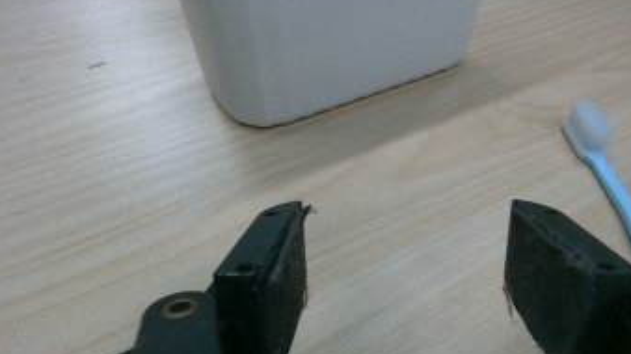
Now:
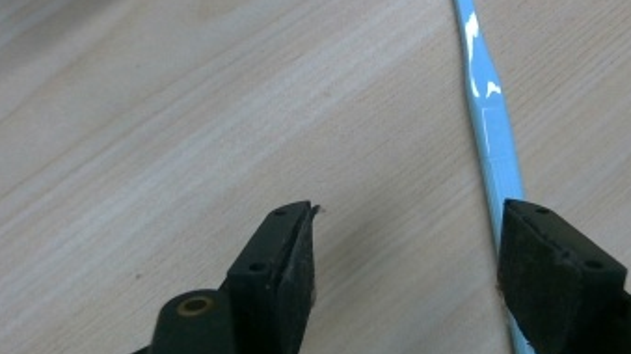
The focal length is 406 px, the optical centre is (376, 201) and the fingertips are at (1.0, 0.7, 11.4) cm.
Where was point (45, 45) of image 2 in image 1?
[278, 185]
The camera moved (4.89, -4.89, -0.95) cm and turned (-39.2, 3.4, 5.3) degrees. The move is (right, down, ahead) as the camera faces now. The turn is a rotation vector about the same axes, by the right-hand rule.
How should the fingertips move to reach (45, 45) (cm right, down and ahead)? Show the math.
Same point in image 1: (278, 185)
Lens distortion: small
With the camera's turn undone = (278, 185) rotated by (39.2, -3.4, -5.3) degrees = (197, -145)
Parallax in y = -145 - 45 = -190 px
Pixels from centre = -145 - 201 = -346 px
Depth = (focal length * move down - pixels from centre * move ahead) / parallax = (406 * (-4.89) - (-346) * (-0.95)) / (-190) = (-1985.34 - 328.7) / (-190) = -2314.04 / (-190) = 12.2 cm
Right of the camera: about -10.1 cm
Down from the camera: about -4.7 cm
Offset = (right, down, depth) - fingertips = (-10.1, -4.7, 12.2) - (1.0, 0.7, 11.4) = (-11.1, -5.4, 0.8) cm
Would the fingertips close on that exact spot? no
